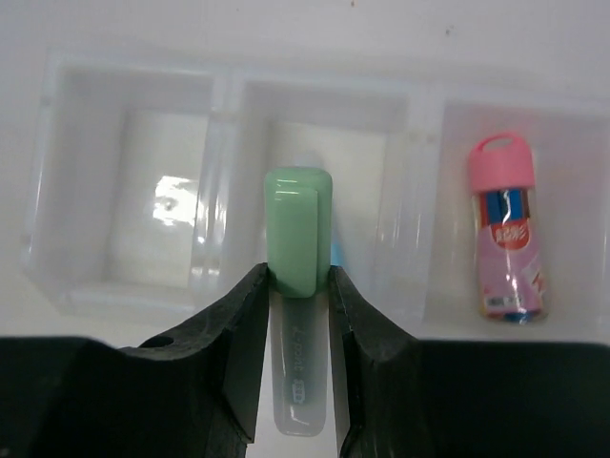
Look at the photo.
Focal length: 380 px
Question: Estimate how far from the lens the point at (x=358, y=296) is.
Answer: 0.107 meters

Question: How far from the camera would you say the point at (x=149, y=159) is?
Answer: 0.306 meters

Question: What depth does the camera see the point at (x=249, y=393) at?
Answer: 0.099 meters

